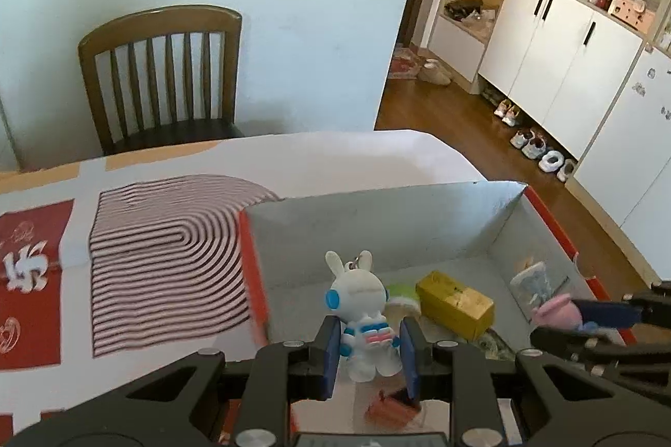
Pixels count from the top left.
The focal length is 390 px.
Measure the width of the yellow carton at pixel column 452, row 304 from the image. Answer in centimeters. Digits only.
4
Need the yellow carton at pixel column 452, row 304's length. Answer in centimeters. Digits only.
8
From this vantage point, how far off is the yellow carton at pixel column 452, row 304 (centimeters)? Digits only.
34
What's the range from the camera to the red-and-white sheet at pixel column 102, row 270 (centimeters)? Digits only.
31
